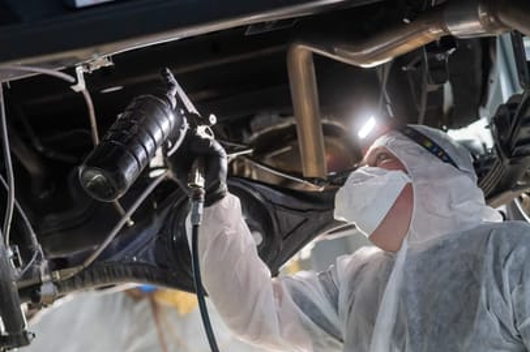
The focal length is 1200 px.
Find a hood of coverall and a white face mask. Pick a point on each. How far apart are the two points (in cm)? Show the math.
Hood of coverall: pixel (439, 187), depth ≈ 194.0 cm
White face mask: pixel (368, 196), depth ≈ 191.7 cm
Offset across the image ≈ 11.6 cm
Depth offset = 194.0 − 191.7 = 2.3 cm
Total distance = √(offset across the image² + depth offset²) = √(11.6² + 2.3²) = 11.8 cm
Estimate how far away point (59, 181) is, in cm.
214.8
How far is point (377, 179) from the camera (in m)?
1.928
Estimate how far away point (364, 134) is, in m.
2.147
